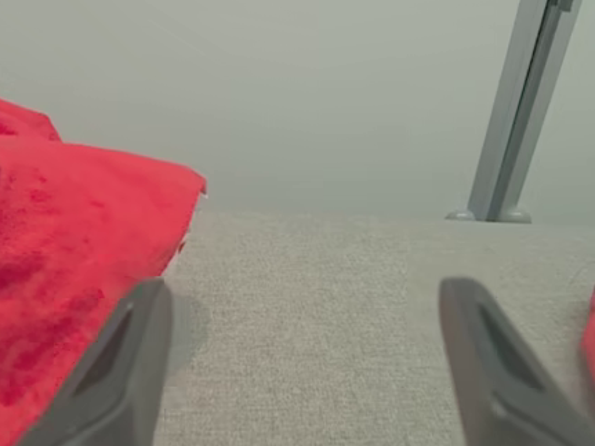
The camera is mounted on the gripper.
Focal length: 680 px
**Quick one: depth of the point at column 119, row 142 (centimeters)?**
Close to 70.2 cm.

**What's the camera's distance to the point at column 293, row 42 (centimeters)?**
I'd estimate 67.5 cm.

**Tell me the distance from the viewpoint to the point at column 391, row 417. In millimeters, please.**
264 mm, roughly.

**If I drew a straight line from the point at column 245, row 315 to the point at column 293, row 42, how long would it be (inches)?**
Just about 16.4 in.

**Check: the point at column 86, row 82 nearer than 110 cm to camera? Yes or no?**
Yes.

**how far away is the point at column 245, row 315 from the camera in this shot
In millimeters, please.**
It's 322 mm away.

